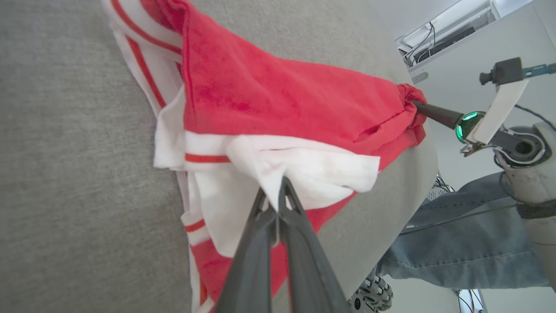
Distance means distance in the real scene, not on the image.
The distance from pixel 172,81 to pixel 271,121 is 6.7 centimeters.
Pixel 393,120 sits 30.0 centimeters from the camera.
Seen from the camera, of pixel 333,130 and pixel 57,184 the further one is pixel 333,130.
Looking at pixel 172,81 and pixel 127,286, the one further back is pixel 172,81.
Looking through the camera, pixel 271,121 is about 15.5 centimeters away.
